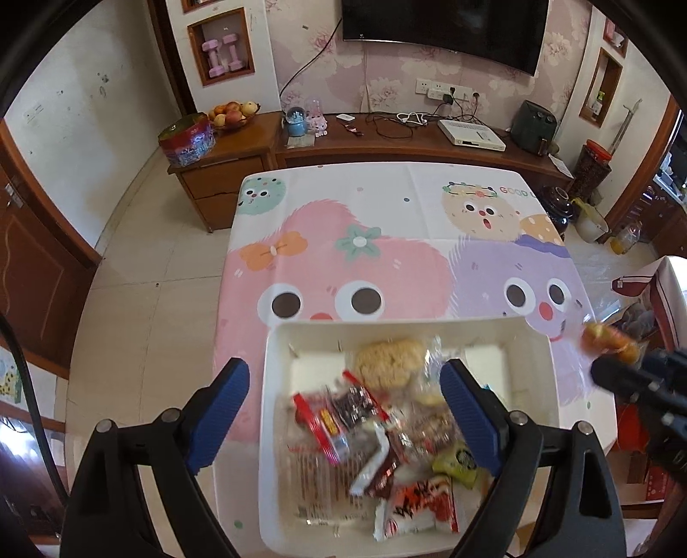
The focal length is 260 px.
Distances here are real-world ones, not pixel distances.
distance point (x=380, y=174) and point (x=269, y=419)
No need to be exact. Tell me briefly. About 46 centimetres apart.
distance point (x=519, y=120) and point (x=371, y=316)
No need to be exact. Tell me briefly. About 156 centimetres apart.
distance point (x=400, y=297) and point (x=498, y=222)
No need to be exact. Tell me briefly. About 26 centimetres apart.
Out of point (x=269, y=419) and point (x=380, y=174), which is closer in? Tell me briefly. That's point (x=269, y=419).
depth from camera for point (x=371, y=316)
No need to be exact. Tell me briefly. Depth: 35 centimetres.
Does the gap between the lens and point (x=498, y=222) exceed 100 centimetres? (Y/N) N
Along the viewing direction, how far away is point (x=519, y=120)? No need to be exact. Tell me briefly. Looks like 102 centimetres.
